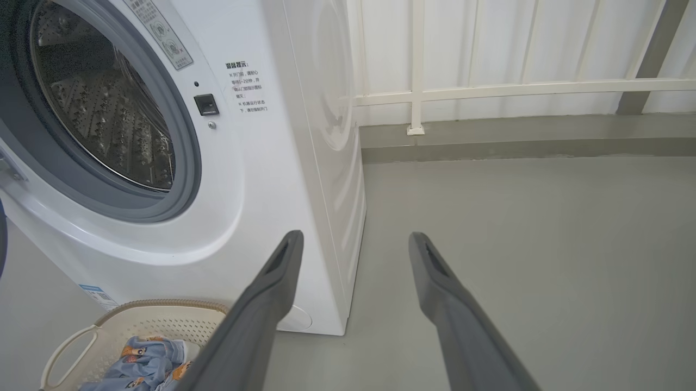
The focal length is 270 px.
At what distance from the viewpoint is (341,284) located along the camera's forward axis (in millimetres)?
470

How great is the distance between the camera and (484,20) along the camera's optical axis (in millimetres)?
826

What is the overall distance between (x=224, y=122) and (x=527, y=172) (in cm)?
90.0

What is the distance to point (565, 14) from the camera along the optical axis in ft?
2.576

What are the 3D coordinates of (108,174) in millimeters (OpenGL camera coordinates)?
(-429, 36, -462)

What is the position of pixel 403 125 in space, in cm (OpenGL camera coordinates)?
(22.9, 28.8, -111.5)

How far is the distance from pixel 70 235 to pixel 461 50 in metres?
1.116

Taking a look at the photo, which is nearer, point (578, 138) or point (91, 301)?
point (91, 301)

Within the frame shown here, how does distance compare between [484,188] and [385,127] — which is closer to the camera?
[484,188]

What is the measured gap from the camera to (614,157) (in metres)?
0.845

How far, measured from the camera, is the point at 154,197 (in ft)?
1.334

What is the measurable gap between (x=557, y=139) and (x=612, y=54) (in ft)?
1.081

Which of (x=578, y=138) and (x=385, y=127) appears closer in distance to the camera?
(x=578, y=138)

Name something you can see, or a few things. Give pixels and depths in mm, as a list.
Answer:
- white railing (489, 87): 911 mm
- basket (131, 320): 482 mm

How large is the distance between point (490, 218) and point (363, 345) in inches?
18.36

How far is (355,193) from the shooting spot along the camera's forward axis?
1.964ft

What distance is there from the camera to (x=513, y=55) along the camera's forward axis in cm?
86.8

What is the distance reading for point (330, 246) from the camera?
1.315 ft
